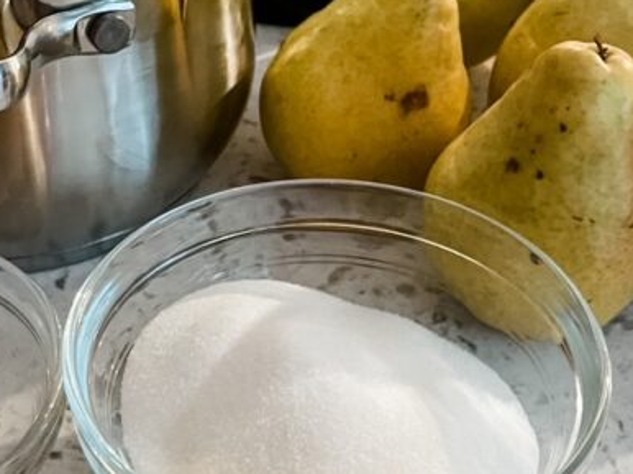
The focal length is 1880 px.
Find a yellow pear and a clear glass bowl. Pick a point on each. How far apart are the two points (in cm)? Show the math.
Yellow pear: at (632, 9), depth: about 56.4 cm
Clear glass bowl: at (381, 276), depth: about 55.0 cm
Gap in the image plane: about 11.1 cm
Depth gap = 56.4 - 55.0 = 1.4 cm
Straight-line distance = sqrt(gap in the image plane^2 + depth gap^2) = sqrt(11.1^2 + 1.4^2) = 11.2 cm
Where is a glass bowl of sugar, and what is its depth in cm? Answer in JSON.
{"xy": [335, 386], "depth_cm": 48.8}
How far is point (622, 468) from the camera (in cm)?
50.3
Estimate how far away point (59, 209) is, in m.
0.540
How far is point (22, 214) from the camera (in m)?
0.538
